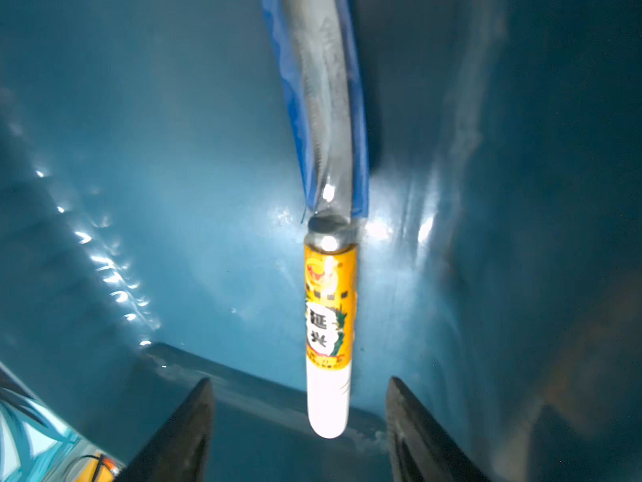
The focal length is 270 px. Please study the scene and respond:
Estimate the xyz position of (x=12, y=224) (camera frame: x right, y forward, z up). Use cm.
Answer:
(-17.6, 13.9, 0.9)

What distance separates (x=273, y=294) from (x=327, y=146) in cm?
8.5

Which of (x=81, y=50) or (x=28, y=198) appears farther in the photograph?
(x=28, y=198)

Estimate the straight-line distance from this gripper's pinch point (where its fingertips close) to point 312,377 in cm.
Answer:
4.4

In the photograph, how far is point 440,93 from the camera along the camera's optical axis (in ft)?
0.258

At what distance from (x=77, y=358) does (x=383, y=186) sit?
0.237 metres

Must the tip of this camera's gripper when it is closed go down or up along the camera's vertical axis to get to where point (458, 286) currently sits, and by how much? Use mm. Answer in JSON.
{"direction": "up", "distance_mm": 33}

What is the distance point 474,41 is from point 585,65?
25 mm

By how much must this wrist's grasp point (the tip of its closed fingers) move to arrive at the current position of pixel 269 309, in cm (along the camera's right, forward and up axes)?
(-2.2, 5.7, 1.3)

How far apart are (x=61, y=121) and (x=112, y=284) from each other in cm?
11.1

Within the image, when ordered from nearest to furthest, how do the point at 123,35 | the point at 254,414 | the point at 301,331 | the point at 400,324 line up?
the point at 123,35 → the point at 400,324 → the point at 301,331 → the point at 254,414

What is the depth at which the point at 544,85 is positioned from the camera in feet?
0.237

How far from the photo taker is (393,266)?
114 millimetres

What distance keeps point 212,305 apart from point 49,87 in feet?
0.429

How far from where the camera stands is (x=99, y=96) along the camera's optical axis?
10.9 cm

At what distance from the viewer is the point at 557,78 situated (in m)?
0.071

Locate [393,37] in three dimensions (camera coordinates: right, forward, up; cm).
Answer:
(1.9, 7.5, 5.1)

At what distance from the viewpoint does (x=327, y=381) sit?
0.439 feet

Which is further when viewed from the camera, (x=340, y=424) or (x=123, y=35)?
(x=340, y=424)

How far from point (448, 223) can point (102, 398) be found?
26.6 cm

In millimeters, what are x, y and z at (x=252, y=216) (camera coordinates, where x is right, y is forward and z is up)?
(-32, 120, 11)

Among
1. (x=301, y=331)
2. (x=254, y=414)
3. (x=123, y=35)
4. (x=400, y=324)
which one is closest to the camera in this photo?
(x=123, y=35)

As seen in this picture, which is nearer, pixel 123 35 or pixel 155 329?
pixel 123 35

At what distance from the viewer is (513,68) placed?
7.2 centimetres

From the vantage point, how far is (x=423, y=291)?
116 mm

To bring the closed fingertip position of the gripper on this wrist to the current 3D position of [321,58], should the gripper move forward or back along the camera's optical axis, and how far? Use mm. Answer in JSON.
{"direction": "back", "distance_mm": 21}

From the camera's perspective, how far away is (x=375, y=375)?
0.157 metres
